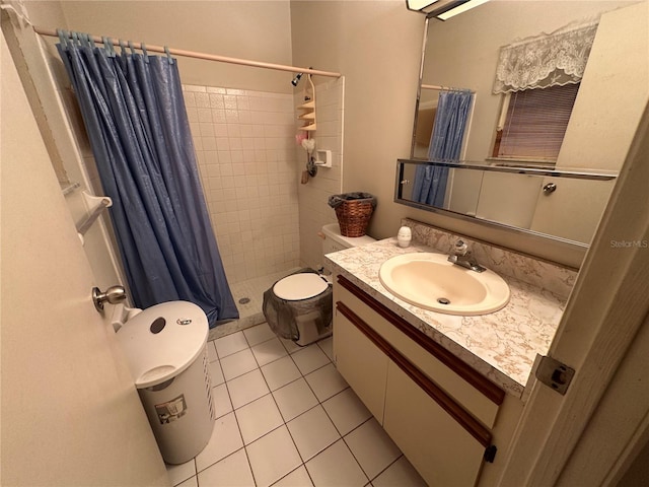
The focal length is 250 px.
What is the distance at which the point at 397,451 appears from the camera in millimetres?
1164

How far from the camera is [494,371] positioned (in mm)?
592

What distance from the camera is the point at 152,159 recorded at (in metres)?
1.47

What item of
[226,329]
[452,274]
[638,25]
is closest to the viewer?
[638,25]

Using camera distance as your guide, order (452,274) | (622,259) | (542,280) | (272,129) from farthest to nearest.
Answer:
(272,129)
(452,274)
(542,280)
(622,259)

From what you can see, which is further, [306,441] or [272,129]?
[272,129]

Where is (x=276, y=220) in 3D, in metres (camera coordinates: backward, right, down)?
(-2.50, -0.48, -0.23)

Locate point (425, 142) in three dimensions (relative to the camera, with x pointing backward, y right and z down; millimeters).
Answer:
(-1201, 479, -479)

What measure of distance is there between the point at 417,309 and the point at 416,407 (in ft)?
1.21

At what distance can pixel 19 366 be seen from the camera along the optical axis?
0.33m

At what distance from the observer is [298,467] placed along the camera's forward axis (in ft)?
3.64

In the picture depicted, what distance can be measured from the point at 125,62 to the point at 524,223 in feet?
6.52

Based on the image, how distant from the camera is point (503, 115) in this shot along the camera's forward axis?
2.96 feet

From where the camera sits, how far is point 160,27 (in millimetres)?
1692

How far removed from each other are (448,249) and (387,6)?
1.21 metres

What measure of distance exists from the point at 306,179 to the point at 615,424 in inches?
85.0

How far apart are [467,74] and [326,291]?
129 centimetres

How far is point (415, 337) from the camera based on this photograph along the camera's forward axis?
2.68 feet

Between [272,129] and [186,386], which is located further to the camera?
[272,129]

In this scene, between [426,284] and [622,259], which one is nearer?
[622,259]

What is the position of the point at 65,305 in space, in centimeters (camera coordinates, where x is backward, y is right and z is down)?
(-47, -48, 12)

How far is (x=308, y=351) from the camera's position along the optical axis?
67.4 inches

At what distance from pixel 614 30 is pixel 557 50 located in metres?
0.12
